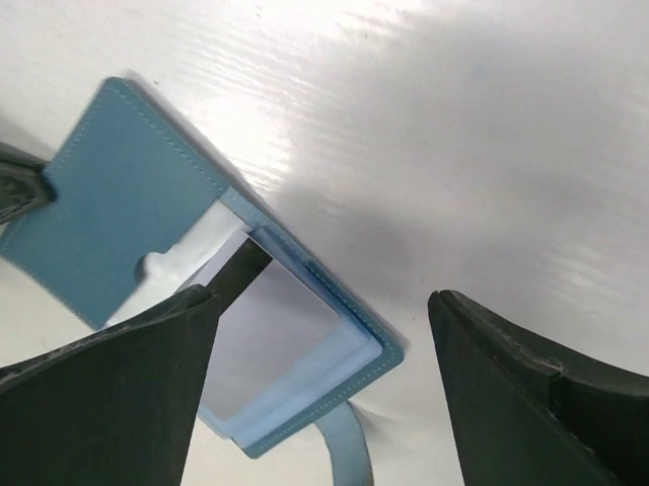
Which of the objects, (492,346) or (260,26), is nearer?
(492,346)

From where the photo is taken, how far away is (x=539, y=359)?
82 millimetres

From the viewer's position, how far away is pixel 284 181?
17.0cm

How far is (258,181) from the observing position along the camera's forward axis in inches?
6.77

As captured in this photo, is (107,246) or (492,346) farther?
(107,246)

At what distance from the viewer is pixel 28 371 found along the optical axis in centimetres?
6.4

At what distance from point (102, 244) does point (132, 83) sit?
0.226 feet

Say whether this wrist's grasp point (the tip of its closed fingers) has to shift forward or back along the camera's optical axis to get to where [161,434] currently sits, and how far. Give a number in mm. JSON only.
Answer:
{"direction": "back", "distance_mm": 48}

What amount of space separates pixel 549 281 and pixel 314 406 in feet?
0.387

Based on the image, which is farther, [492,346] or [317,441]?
[317,441]

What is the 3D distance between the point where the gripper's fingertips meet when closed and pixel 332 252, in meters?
0.033

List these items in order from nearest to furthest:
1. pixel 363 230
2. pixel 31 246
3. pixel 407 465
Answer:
pixel 363 230 < pixel 31 246 < pixel 407 465

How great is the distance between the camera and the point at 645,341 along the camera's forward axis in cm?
17.1

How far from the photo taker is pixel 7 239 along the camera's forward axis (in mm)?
194

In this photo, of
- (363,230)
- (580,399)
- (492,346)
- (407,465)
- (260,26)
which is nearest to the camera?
(580,399)

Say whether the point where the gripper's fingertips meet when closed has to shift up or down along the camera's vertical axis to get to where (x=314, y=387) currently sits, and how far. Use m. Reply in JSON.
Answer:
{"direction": "down", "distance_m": 0.050}

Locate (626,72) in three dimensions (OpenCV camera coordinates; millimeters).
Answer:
(96, -54, 136)

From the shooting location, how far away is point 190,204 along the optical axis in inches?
6.99

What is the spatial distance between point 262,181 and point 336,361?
8.7 cm

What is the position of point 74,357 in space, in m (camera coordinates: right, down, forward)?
(-0.045, 0.021, 0.079)

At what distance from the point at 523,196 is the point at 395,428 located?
0.407 feet

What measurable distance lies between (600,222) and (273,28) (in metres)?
0.135

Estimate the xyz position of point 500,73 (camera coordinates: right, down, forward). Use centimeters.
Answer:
(5.8, -5.6, 14.2)

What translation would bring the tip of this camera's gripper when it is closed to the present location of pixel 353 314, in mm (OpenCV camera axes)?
(13, 12, 35)

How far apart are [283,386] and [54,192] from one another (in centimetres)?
13.1

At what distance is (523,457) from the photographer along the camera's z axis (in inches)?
3.12

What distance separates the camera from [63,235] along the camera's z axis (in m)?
0.190
